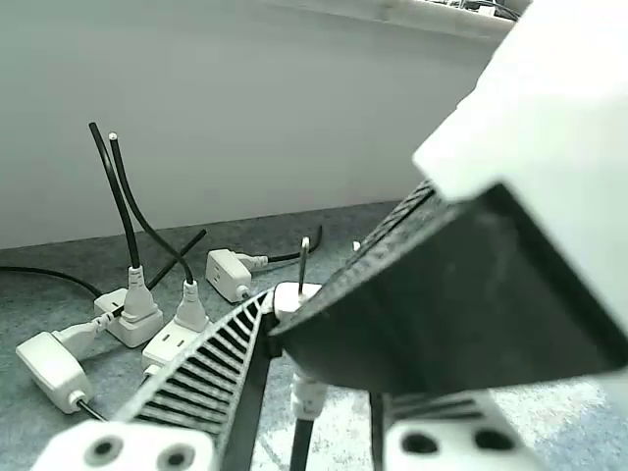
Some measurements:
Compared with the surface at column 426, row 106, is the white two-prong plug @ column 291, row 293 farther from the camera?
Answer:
no
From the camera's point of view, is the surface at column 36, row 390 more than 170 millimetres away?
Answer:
yes
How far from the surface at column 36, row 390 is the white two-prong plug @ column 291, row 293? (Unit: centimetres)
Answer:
Straight line: 24.1 centimetres.
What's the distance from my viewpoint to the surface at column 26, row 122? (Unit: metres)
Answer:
Its depth is about 0.364 metres.
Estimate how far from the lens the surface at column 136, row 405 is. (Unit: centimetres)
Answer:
Maybe 8.2 centimetres.
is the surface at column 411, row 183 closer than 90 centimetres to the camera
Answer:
yes
